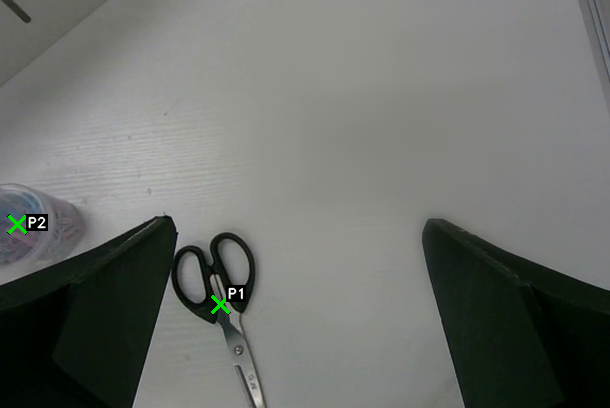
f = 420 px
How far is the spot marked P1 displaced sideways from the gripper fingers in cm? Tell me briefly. Estimate: 5.8 cm left.
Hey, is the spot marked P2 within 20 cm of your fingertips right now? nope
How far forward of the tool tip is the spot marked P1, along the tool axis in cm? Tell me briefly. Still 4.8 cm.
